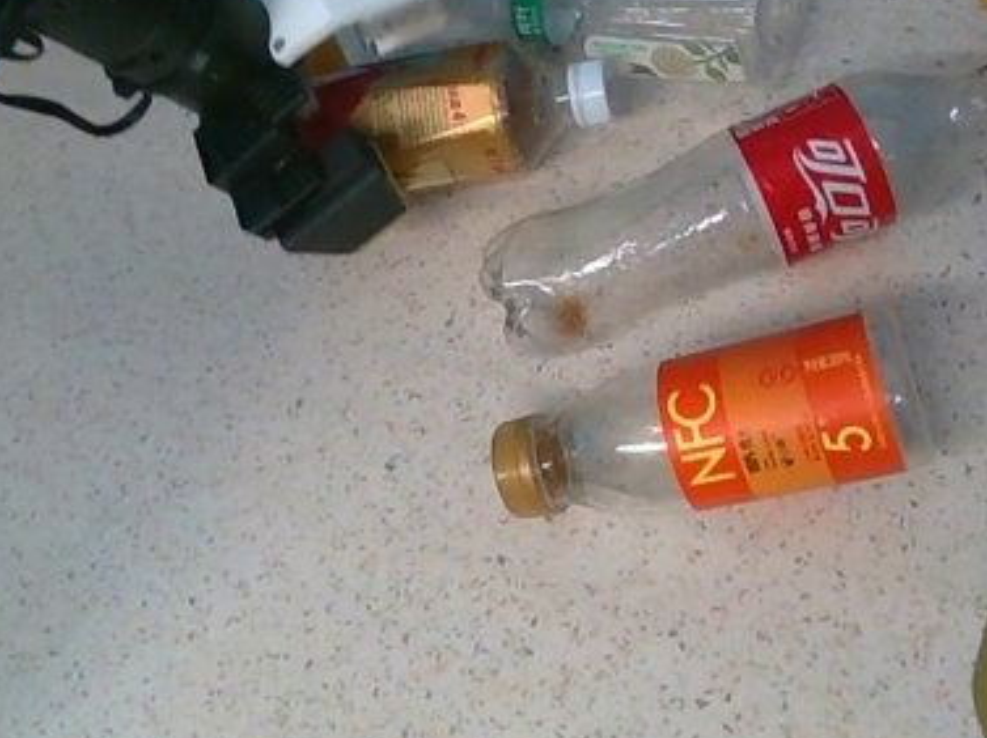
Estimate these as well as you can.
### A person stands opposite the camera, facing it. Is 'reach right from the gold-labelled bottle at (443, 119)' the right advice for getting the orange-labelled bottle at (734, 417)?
no

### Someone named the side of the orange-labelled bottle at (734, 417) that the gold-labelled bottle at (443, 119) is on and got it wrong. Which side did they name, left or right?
right

